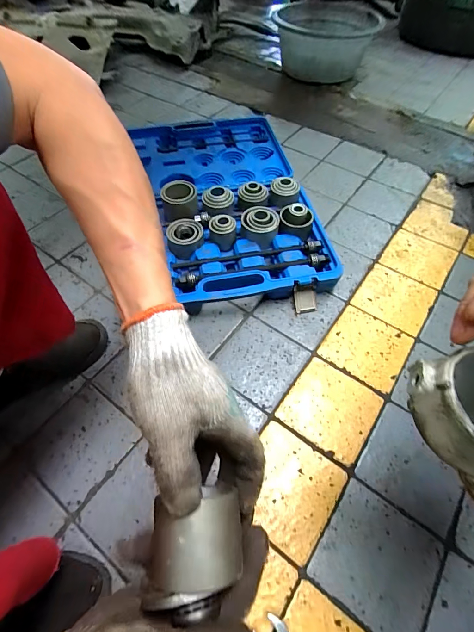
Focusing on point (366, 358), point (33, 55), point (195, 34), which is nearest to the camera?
point (33, 55)

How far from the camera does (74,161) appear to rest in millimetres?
255

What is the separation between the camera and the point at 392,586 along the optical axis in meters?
0.423

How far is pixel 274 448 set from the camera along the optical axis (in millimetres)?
525

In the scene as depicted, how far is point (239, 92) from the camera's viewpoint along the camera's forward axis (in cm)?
127.9

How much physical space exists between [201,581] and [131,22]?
2.145 metres

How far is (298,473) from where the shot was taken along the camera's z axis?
504mm

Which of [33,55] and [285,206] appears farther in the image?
[285,206]

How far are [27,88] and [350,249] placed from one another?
2.278 feet

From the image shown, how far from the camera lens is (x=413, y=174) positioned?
940 millimetres

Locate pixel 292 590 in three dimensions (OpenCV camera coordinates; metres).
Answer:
(0.075, 0.372, 0.424)

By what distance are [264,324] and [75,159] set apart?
47.3 centimetres

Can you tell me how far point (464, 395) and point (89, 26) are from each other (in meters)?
1.963

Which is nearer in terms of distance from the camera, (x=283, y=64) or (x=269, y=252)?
(x=269, y=252)

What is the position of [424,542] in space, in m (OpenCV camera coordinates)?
(0.270, 0.325, 0.450)

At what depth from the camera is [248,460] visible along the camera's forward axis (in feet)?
0.828

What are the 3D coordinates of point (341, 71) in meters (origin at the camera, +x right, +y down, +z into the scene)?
(0.404, -0.949, 1.226)

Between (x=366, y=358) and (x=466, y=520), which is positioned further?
(x=366, y=358)

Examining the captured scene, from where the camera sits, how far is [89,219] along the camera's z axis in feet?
0.867

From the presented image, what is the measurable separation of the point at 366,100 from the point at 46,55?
1245 millimetres

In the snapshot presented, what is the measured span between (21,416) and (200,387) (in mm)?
504

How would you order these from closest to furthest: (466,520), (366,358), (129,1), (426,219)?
1. (466,520)
2. (366,358)
3. (426,219)
4. (129,1)

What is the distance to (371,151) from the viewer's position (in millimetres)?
1002
